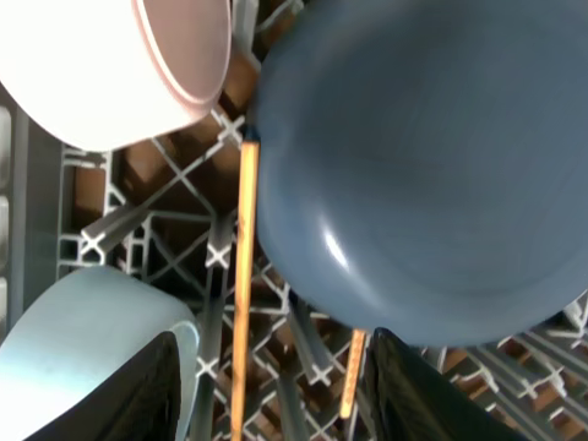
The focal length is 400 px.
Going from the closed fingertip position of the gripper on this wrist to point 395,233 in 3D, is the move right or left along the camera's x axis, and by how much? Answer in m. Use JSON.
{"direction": "right", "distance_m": 0.049}

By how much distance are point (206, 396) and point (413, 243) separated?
0.148 m

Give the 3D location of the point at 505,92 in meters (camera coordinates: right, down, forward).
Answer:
(0.086, -0.053, 0.168)

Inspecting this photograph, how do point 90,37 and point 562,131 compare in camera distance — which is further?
point 562,131

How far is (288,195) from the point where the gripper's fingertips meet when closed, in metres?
0.091

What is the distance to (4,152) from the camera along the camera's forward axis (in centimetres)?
17.0

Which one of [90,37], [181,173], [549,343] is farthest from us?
[549,343]

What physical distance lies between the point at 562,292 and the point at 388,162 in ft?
0.348

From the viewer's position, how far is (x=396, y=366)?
74 mm

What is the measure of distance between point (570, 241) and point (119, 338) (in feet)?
0.648

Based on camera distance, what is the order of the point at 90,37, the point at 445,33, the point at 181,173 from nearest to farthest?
1. the point at 90,37
2. the point at 445,33
3. the point at 181,173

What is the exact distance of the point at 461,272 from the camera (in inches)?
7.07

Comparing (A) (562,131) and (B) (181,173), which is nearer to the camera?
(A) (562,131)

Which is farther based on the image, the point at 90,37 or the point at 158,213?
the point at 158,213

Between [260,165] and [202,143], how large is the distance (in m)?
0.078

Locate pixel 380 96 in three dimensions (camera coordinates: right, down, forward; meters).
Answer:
(0.035, -0.050, 0.163)

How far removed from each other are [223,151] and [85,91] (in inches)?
4.35

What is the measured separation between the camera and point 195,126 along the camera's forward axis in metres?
0.238

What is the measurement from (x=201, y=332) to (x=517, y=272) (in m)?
0.159

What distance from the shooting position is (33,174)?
19.6 cm

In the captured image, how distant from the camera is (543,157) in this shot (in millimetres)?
175

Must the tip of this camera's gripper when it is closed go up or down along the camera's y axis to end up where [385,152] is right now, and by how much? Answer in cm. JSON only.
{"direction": "up", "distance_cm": 6.2}

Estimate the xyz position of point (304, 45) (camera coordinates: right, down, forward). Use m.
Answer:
(0.004, -0.074, 0.169)

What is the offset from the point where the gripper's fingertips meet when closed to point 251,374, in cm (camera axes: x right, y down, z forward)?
(-2.2, 7.1, 17.7)

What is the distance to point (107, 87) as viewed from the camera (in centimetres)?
13.7

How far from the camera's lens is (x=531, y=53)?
167mm

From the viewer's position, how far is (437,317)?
186mm
